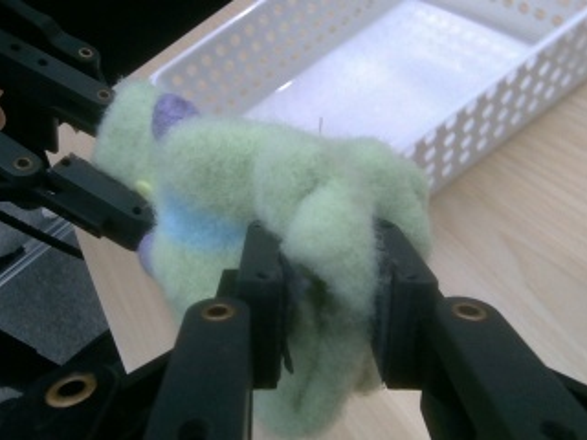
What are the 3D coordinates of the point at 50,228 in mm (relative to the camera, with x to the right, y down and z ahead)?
(-811, 27, 1300)

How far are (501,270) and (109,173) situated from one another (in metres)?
0.225

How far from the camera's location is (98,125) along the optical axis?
0.498 ft

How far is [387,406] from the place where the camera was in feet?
0.743

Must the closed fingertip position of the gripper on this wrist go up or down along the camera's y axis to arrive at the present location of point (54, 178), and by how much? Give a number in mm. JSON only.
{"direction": "up", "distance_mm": 20}

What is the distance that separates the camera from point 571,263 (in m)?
0.237

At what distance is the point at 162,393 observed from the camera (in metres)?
0.049

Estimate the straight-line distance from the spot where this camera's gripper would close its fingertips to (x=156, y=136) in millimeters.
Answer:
61

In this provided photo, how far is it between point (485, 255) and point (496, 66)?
0.170m

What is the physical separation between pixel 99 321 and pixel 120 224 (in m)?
1.099

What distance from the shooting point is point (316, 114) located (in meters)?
0.361

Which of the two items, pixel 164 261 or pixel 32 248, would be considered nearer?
pixel 164 261

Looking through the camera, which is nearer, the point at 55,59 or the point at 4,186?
the point at 4,186

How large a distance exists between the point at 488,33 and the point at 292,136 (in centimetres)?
34.1

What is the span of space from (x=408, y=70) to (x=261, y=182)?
0.314 metres

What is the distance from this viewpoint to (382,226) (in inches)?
3.44

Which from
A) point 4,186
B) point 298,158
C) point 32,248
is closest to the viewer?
point 298,158

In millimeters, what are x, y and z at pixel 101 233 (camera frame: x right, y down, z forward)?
(-67, 5, 136)

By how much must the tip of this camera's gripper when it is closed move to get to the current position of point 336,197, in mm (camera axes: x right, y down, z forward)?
(3, -11, -33)

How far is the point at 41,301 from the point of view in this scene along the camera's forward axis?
1.181 meters

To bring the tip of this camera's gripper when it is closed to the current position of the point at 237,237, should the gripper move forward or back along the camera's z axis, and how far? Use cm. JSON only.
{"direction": "back", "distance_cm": 2.0}

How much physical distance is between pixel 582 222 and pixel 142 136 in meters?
0.255

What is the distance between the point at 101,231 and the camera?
134 millimetres

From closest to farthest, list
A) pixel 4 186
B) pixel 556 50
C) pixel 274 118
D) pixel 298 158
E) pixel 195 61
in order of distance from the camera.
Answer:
pixel 298 158
pixel 4 186
pixel 556 50
pixel 195 61
pixel 274 118

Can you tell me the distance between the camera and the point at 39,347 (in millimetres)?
1102

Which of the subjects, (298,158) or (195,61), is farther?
(195,61)

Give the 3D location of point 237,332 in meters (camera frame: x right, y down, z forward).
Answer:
(-0.009, 0.018, 0.062)
